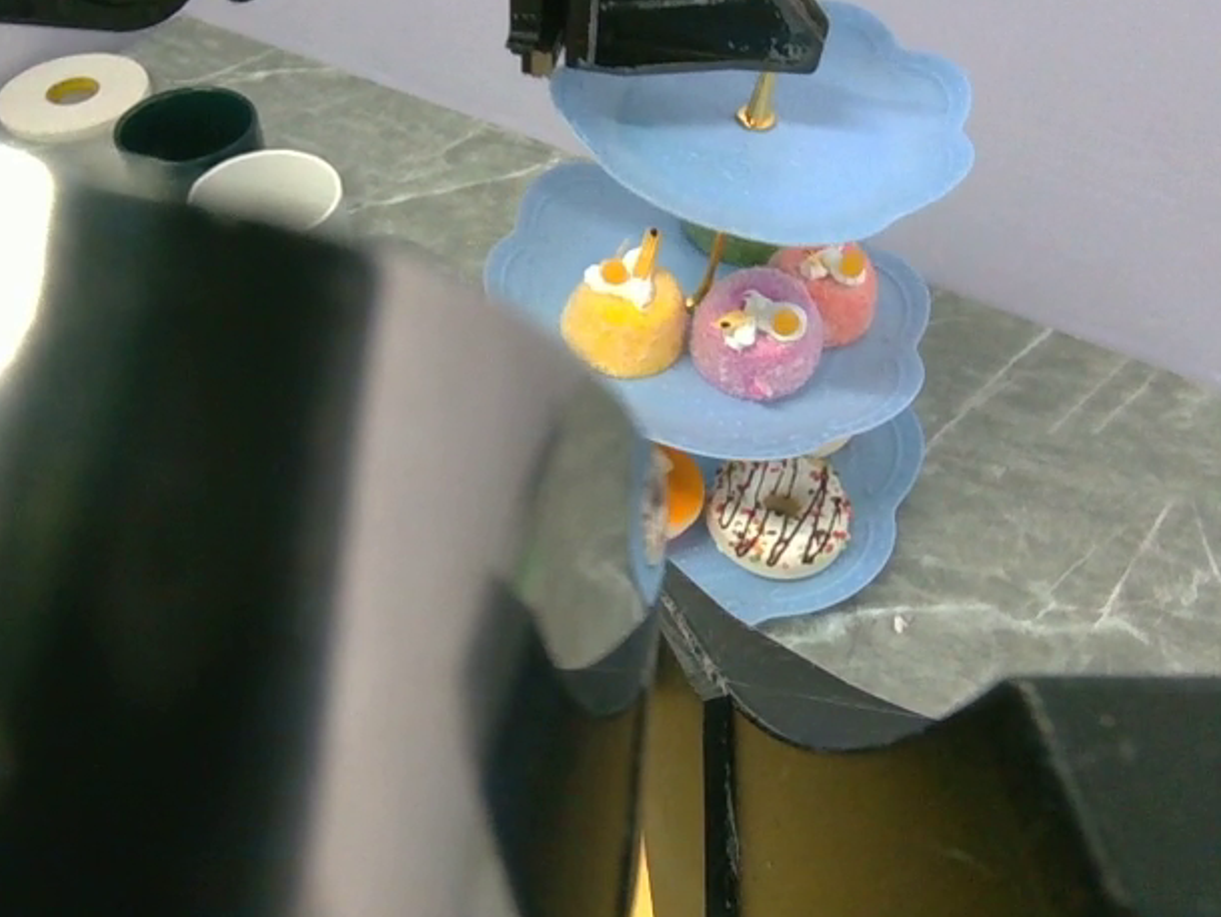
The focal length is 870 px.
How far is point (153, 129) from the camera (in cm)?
56.9
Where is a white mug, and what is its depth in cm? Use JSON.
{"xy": [277, 187], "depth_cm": 52.8}
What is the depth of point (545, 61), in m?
0.284
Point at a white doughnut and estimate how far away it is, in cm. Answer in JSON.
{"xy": [777, 509], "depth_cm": 42.3}
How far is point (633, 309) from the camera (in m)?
0.366
